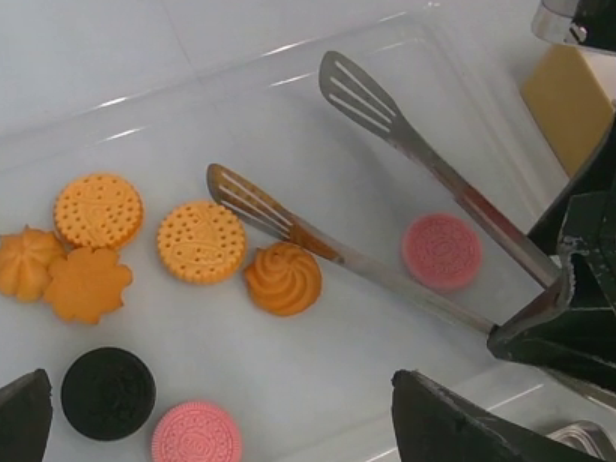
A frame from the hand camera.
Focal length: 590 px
The ridged orange swirl, when compared with the black cookie at [108, 390] in the photo, sits on the right.
To reach the horizontal middle of the picture, the pink cookie at [196, 449] must slide right.
Centring the pale orange biscuit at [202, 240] horizontally in the photo means moving it to the right.
the on-screen vertical direction for getting the black cookie at [108, 390] to the pale orange biscuit is up
Toward the black cookie at [108, 390], the ridged orange swirl must move in the image in this vertical direction: down.
the on-screen vertical direction for getting the ridged orange swirl to the pink cookie at [196, 449] is down
